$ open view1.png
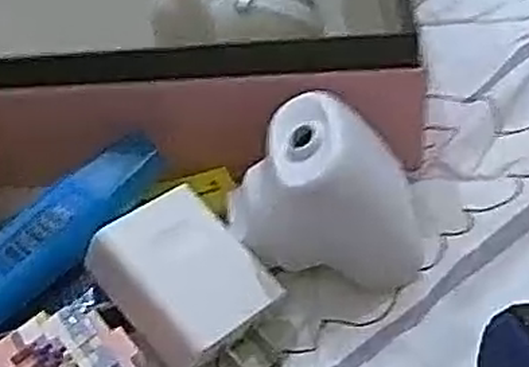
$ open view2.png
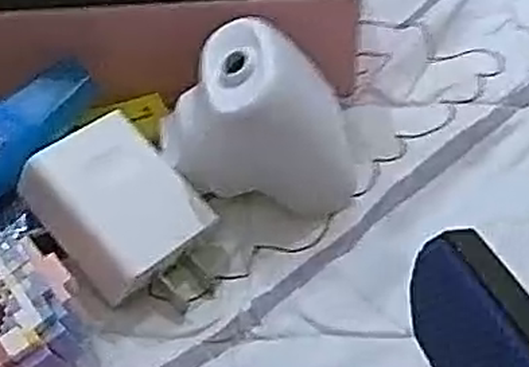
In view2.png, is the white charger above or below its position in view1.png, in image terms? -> above
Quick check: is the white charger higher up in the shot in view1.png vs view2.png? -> no
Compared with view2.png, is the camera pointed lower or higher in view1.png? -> higher
